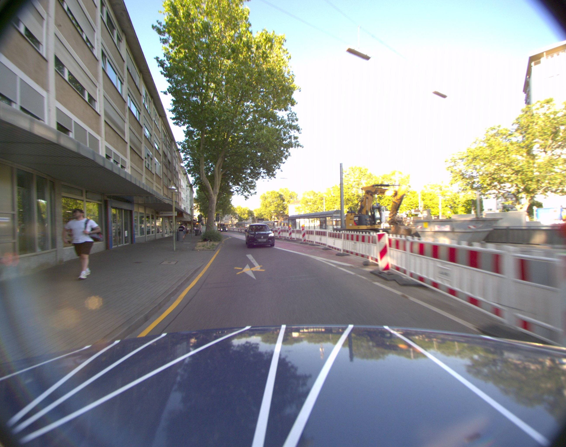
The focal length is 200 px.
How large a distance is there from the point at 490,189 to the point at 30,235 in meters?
48.6

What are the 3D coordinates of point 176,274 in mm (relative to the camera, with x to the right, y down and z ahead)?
(-3667, 1650, 6762)

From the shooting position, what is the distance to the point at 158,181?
22.8 m

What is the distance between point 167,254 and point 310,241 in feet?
29.1

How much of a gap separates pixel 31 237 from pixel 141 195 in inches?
200

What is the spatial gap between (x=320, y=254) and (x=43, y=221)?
1040 cm

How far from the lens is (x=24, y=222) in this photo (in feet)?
20.3

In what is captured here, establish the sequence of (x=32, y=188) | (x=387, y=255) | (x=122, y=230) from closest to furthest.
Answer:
1. (x=387, y=255)
2. (x=32, y=188)
3. (x=122, y=230)

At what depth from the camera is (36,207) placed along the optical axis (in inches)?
249

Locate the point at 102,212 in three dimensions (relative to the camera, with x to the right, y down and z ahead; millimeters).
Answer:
(-9506, -668, 10420)

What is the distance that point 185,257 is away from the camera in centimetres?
1055

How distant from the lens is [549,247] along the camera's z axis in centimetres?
981

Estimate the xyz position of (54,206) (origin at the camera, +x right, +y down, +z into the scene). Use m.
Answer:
(-8.15, -0.67, 7.04)

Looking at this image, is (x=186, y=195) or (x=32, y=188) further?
(x=186, y=195)

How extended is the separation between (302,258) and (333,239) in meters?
1.99

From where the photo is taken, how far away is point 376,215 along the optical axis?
16.6m

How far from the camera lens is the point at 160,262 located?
882cm

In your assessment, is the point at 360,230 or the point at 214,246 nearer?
the point at 214,246

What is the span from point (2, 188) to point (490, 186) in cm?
4881

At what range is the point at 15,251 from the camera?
211 inches

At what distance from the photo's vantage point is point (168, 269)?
7.51m

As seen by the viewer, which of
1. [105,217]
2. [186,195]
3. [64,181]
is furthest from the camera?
[186,195]

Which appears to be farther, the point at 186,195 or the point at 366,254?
the point at 186,195
